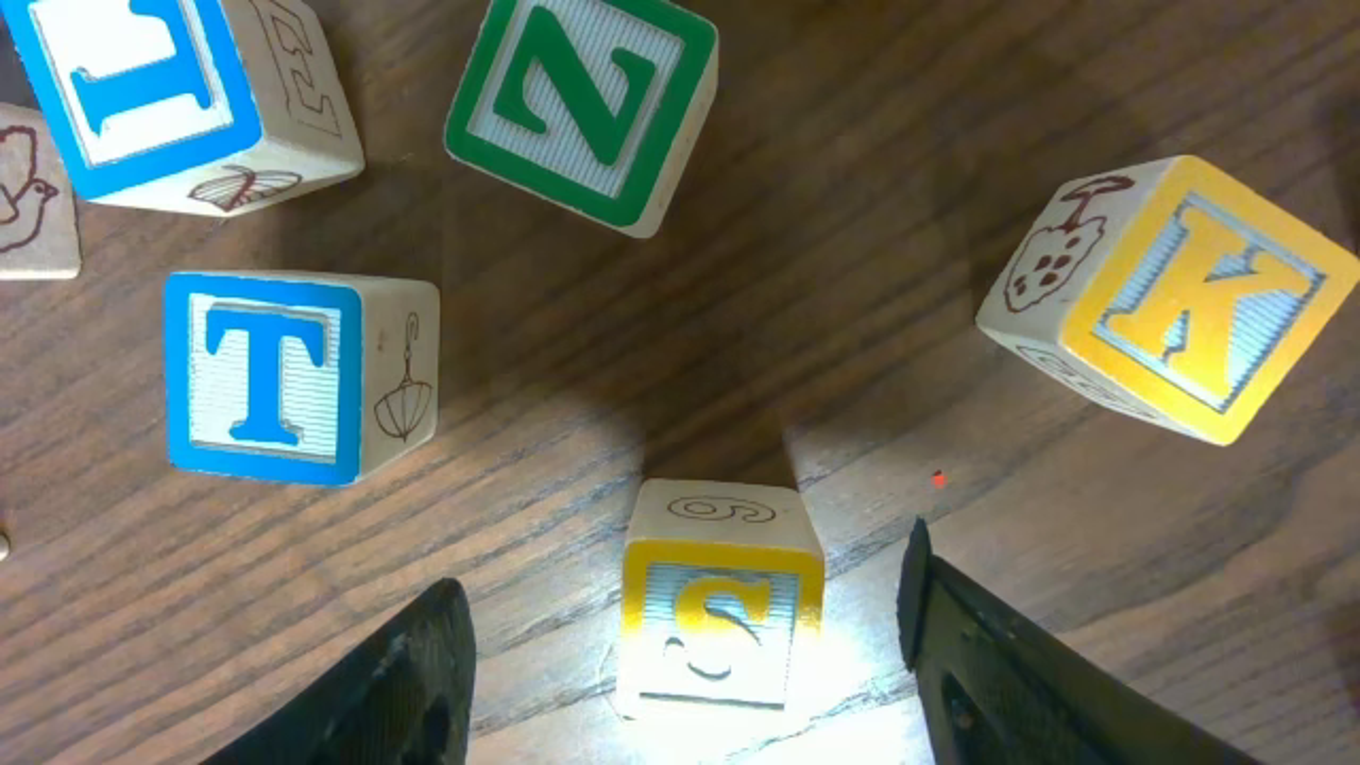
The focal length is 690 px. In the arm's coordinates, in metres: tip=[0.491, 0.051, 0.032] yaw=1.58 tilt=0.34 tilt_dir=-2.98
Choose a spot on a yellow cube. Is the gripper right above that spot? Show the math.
Yellow cube: at (725, 564)
Spot straight below the gripper: (674, 610)
Offset right in the image ≈ 0.007 m
Offset up in the image ≈ 0.007 m
Image right, in the arm's axes = (cos(yaw), sin(yaw)) = (cos(1.58), sin(1.58)) = (-0.009, 1.000)
Image up, in the arm's axes = (-sin(yaw), cos(yaw)) = (-1.000, -0.009)
Move = offset right × image right + offset up × image up = 0.007 × (-0.009, 1.000) + 0.007 × (-1.000, -0.009) = (-0.007, 0.007) m
Goal = tip + move = (0.491, 0.051) + (-0.007, 0.007) = (0.484, 0.058) m
Length of the move = √((-0.007)² + 0.007²) = 0.010 m
Lined up (within 0.02 m)? 0.010 < 0.02, so yes
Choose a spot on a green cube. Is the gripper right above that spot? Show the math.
Green cube: at (587, 88)
Spot straight below the gripper: (674, 610)
Offset right in the image ≈ -0.011 m
Offset up in the image ≈ 0.073 m
Image right, in the arm's axes = (cos(yaw), sin(yaw)) = (cos(1.58), sin(1.58)) = (-0.009, 1.000)
Image up, in the arm's axes = (-sin(yaw), cos(yaw)) = (-1.000, -0.009)
Move = offset right × image right + offset up × image up = -0.011 × (-0.009, 1.000) + 0.073 × (-1.000, -0.009) = (-0.073, -0.012) m
Goal = tip + move = (0.491, 0.051) + (-0.073, -0.012) = (0.418, 0.039) m
Length of the move = √((-0.073)² + (-0.012)²) = 0.074 m
Lined up (within 0.02 m)? 0.074 ≥ 0.02, so no
